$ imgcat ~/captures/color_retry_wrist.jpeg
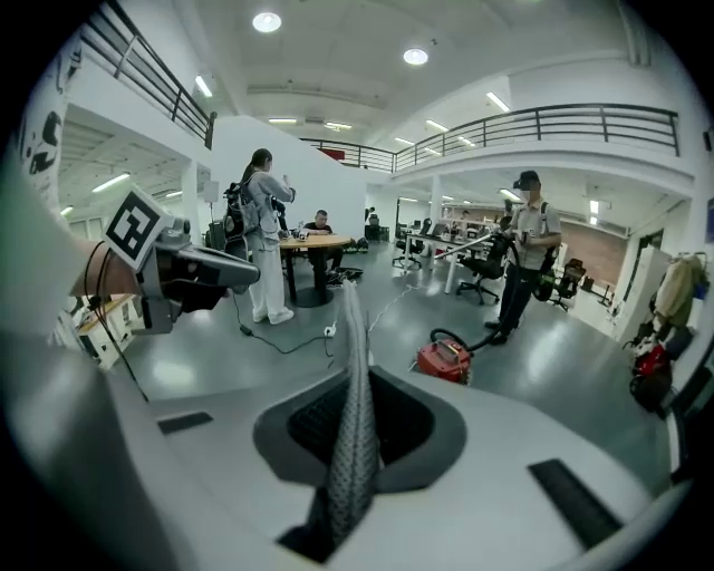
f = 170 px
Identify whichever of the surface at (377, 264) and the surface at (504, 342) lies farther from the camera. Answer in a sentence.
Measured from the camera, the farther of the surface at (377, 264) and the surface at (504, 342) is the surface at (377, 264).

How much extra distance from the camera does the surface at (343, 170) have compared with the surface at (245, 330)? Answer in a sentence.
With the surface at (245, 330) set to zero depth, the surface at (343, 170) sits at 8.4 ft.

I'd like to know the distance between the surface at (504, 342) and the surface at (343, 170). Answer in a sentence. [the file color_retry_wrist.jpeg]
The surface at (504, 342) and the surface at (343, 170) sit about 15.9 ft from each other.

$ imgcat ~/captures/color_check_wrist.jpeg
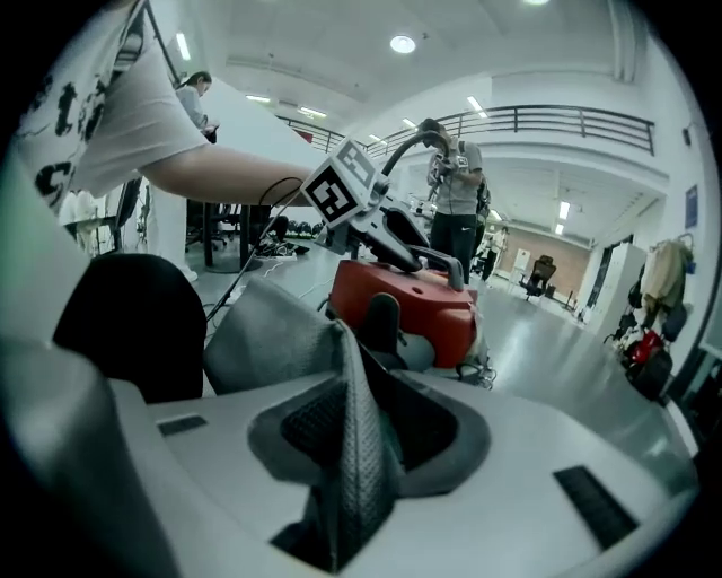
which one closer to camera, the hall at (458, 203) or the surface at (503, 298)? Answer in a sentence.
When the hall at (458, 203) and the surface at (503, 298) are compared by distance to the camera, the closer is the hall at (458, 203).

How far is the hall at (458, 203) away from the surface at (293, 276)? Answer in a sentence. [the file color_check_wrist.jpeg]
The distance of the hall at (458, 203) from the surface at (293, 276) is about 4.8 ft.

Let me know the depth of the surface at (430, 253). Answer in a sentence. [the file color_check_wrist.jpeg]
The range from the camera to the surface at (430, 253) is 0.8 ft.

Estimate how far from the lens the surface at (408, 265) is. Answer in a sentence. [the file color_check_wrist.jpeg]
The surface at (408, 265) has a depth from the camera of 0.8 ft.

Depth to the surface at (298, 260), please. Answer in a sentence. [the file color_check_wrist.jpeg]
From the lens, the surface at (298, 260) is about 6.3 ft away.

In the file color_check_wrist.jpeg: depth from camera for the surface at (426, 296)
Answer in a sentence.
From the lens, the surface at (426, 296) is about 0.5 ft away.

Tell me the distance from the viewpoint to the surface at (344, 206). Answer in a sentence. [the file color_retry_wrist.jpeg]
The distance from the camera to the surface at (344, 206) is 13.7 ft.

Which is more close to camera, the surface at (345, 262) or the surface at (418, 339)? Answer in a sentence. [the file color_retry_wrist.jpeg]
Out of the surface at (345, 262) and the surface at (418, 339), closest to the camera is the surface at (418, 339).

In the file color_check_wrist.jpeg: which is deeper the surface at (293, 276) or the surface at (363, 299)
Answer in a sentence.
As for the surface at (293, 276) and the surface at (363, 299), the farther away is the surface at (293, 276).

